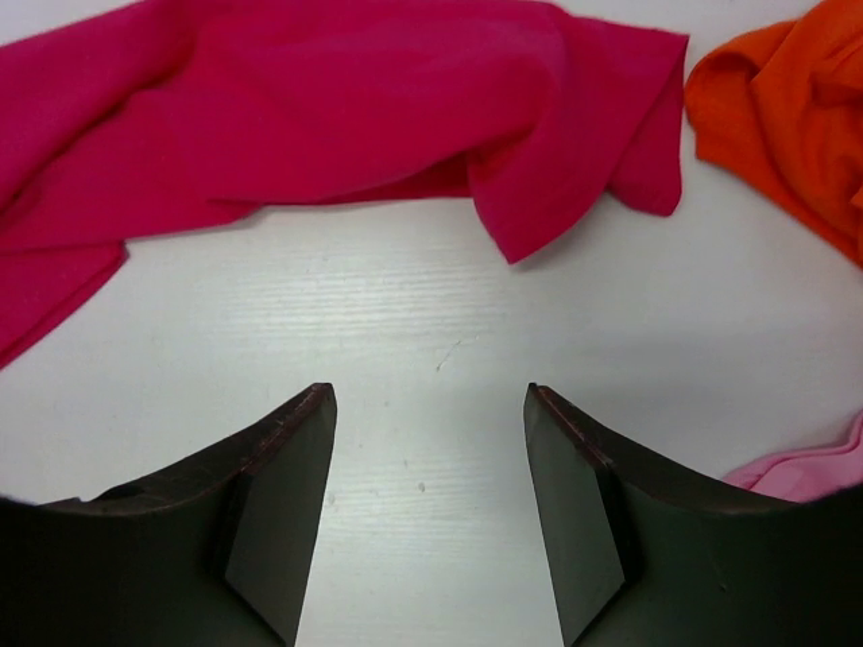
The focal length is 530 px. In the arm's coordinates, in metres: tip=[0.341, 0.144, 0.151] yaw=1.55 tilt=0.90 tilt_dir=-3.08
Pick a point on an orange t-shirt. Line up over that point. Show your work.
Orange t-shirt: pixel (796, 109)
Where the gripper would land: (461, 368)
Offset right in the picture ≈ 0.164 m
Offset up in the picture ≈ 0.123 m
Picture right, in the arm's axes = (cos(yaw), sin(yaw)) = (cos(1.55), sin(1.55)) = (0.021, 1.000)
Picture up, in the arm's axes = (-sin(yaw), cos(yaw)) = (-1.000, 0.021)
Move = offset right · picture right + offset up · picture up = 0.164 · (0.021, 1.000) + 0.123 · (-1.000, 0.021) = (-0.120, 0.167) m
Goal = tip + move = (0.341, 0.144) + (-0.120, 0.167) = (0.221, 0.311) m
Length of the move = √((-0.120)² + 0.167²) = 0.206 m
Already lined up (within 0.02 m)? 0.206 ≥ 0.02, so no
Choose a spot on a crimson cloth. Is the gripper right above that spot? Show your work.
Crimson cloth: pixel (339, 109)
Where the gripper would land: (461, 368)
Offset right in the picture ≈ -0.060 m
Offset up in the picture ≈ 0.136 m
Picture right, in the arm's axes = (cos(yaw), sin(yaw)) = (cos(1.55), sin(1.55)) = (0.021, 1.000)
Picture up, in the arm's axes = (-sin(yaw), cos(yaw)) = (-1.000, 0.021)
Move = offset right · picture right + offset up · picture up = -0.060 · (0.021, 1.000) + 0.136 · (-1.000, 0.021) = (-0.137, -0.057) m
Goal = tip + move = (0.341, 0.144) + (-0.137, -0.057) = (0.204, 0.087) m
Length of the move = √((-0.137)² + (-0.057)²) = 0.148 m
Lined up (within 0.02 m)? 0.148 ≥ 0.02, so no
